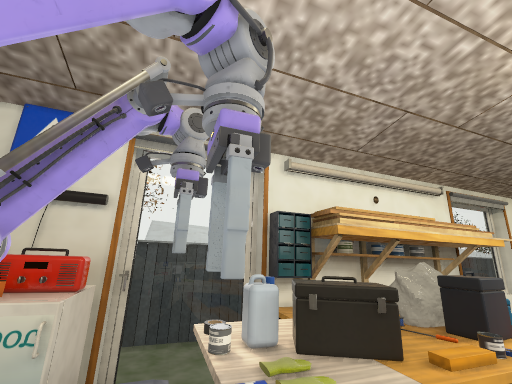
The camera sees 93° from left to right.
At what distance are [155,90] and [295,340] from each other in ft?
3.972

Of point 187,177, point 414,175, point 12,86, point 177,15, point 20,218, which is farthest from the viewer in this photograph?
point 414,175

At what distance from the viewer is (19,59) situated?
57.56 inches

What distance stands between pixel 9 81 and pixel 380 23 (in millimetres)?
2311

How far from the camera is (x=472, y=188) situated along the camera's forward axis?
11.163 feet

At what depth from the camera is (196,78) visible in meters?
1.620

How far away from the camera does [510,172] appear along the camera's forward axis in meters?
2.989

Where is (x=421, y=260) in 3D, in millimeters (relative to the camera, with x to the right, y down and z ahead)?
(1926, 797, 2849)

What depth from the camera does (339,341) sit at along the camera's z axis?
1.080 metres

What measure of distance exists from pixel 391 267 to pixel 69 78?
10.801ft

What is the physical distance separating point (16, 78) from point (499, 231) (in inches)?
226.45

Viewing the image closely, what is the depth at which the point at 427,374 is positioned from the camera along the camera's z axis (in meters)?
0.939

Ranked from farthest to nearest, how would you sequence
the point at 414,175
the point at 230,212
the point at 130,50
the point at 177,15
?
the point at 414,175
the point at 130,50
the point at 177,15
the point at 230,212

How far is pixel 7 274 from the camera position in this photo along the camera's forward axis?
48.54 inches

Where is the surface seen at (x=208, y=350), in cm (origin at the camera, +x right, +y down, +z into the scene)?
(-20.9, 69.6, 107.5)

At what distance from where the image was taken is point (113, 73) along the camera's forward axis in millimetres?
1567

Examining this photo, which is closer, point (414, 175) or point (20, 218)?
point (20, 218)

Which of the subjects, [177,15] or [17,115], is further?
[17,115]

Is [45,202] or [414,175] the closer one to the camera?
[45,202]

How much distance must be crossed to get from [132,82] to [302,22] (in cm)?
126.6

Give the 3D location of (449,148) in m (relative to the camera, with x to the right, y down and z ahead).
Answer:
(1.951, -0.439, 2.468)

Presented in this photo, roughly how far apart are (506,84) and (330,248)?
5.647 feet

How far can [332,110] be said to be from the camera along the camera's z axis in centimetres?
192.8
